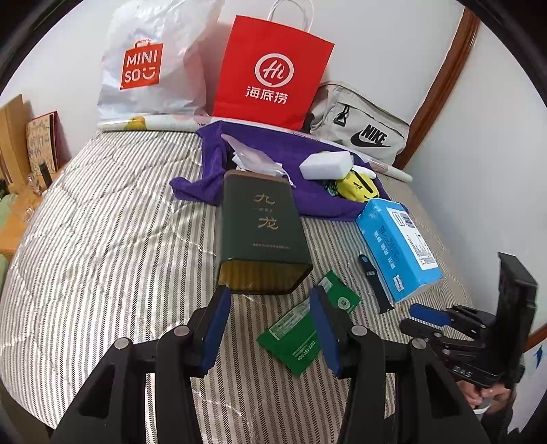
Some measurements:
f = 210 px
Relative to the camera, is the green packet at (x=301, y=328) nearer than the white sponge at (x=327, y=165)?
yes

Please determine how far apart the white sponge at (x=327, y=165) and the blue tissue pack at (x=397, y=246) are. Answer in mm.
165 mm

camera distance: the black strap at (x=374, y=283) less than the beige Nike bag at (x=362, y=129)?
yes

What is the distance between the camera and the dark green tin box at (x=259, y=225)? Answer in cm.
18.1 cm

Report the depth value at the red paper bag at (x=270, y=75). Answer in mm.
360 mm

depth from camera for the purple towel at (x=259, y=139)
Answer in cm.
39.4 cm

